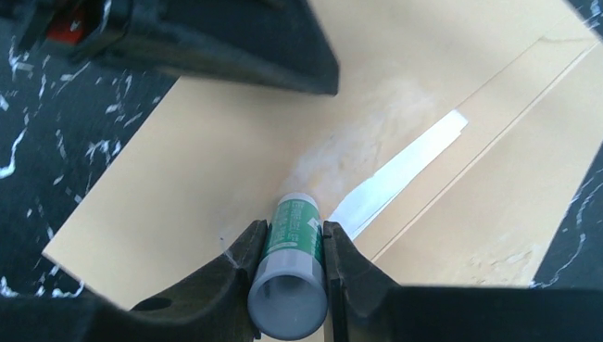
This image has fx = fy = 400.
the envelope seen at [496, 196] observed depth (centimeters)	16.2
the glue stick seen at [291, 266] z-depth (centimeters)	10.0
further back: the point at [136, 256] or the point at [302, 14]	point at [136, 256]
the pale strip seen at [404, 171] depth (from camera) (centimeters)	16.2
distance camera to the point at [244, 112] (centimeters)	16.2
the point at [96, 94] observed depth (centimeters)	16.7
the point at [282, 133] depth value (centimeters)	16.2
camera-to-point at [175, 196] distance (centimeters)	17.2
